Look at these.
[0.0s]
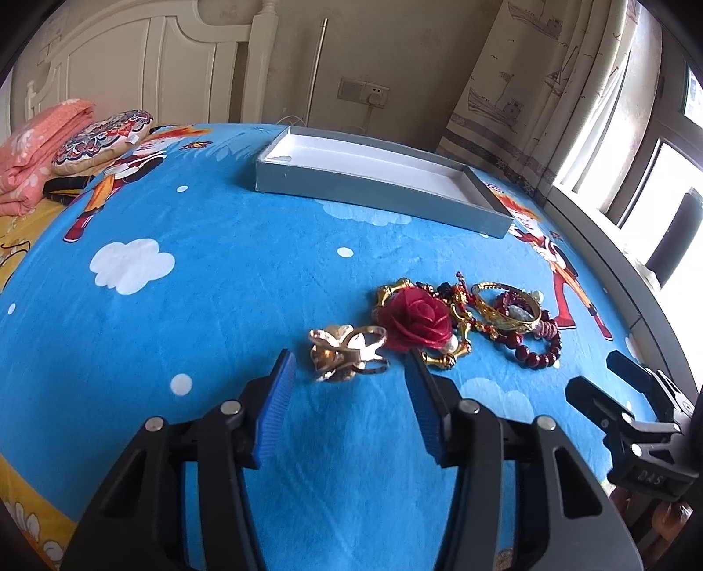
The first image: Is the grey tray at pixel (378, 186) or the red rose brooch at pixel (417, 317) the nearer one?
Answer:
The red rose brooch
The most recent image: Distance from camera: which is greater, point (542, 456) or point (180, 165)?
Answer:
Point (180, 165)
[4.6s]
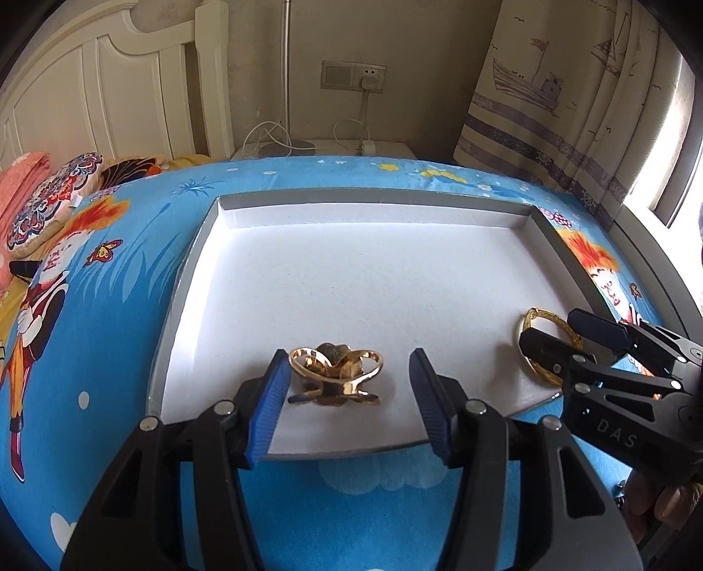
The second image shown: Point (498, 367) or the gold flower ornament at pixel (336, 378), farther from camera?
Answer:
Point (498, 367)
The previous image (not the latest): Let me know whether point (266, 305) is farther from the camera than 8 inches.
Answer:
No
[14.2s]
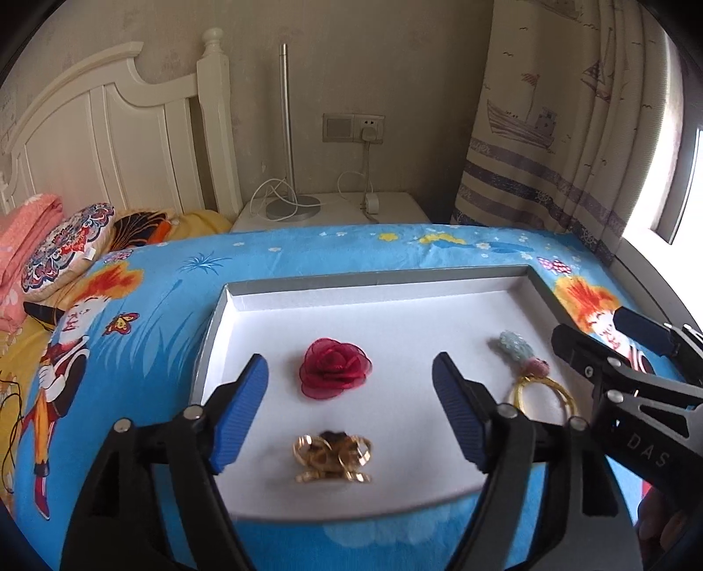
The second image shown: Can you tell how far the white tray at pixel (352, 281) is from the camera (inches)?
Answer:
6.9 inches
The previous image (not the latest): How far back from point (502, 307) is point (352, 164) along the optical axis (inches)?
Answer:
4.3 inches
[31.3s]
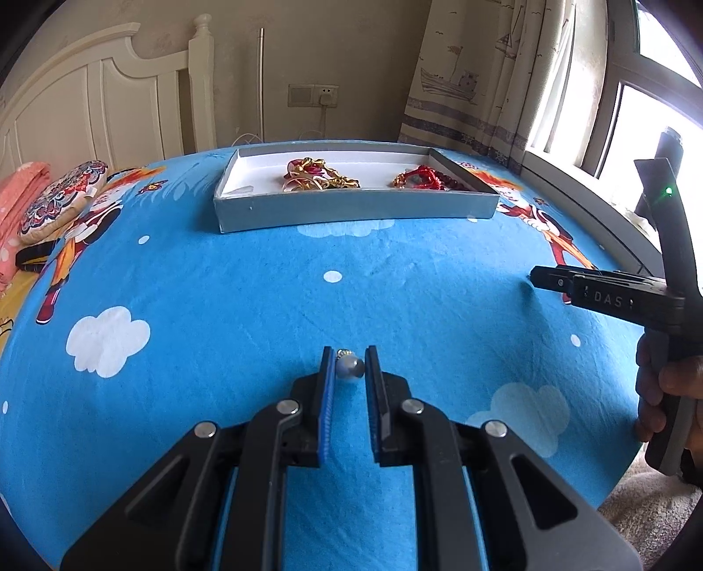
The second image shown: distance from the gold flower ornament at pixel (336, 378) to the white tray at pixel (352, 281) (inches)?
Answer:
2.9 inches
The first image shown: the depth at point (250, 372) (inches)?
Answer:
5.2 inches
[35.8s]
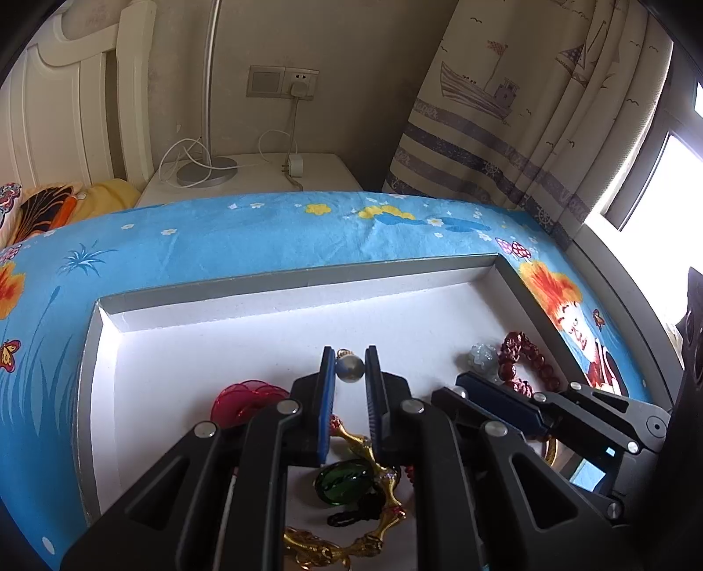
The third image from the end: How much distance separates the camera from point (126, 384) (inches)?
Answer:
6.2 inches
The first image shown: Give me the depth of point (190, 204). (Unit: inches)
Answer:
8.6 inches
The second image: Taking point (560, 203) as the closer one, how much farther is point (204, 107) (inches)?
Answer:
8.3 inches
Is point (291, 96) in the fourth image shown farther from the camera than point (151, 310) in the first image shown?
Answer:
Yes
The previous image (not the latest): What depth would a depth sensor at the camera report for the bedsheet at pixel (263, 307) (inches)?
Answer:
6.4 inches
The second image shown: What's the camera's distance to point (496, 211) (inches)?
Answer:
8.7 inches
